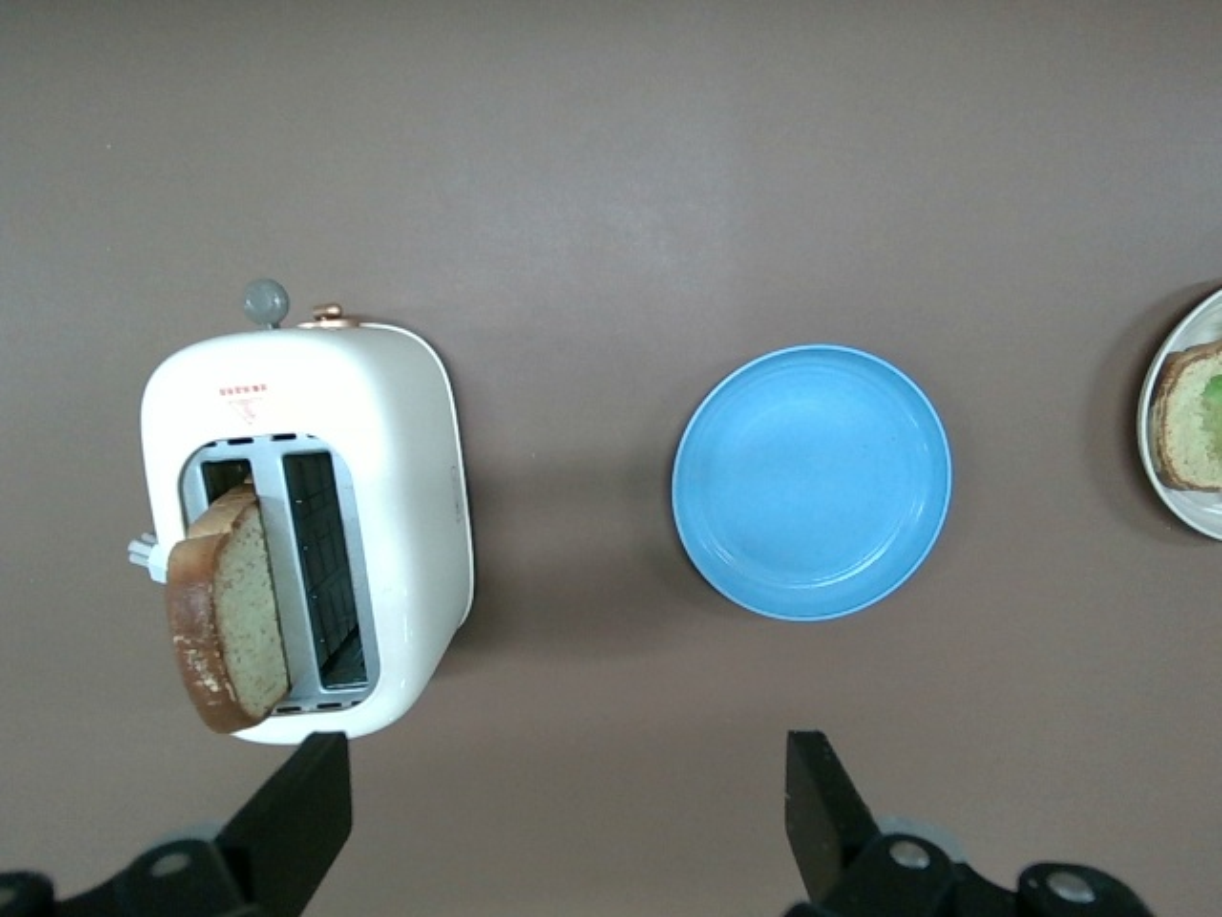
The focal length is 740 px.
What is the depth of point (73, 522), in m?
0.536
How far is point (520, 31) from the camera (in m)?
0.485
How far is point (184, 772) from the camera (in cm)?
57.4
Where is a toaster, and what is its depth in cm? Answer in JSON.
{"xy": [329, 411], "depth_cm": 36.6}
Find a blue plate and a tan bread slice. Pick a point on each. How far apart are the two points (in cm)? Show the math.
Blue plate: pixel (812, 463), depth ~ 53.6 cm
Tan bread slice: pixel (218, 583), depth ~ 33.0 cm
Offset across the image ~ 32.5 cm
Depth offset = 53.6 - 33.0 = 20.6 cm
Distance = sqrt(offset across the image**2 + depth offset**2) = sqrt(32.5**2 + 20.6**2) = 38.5 cm
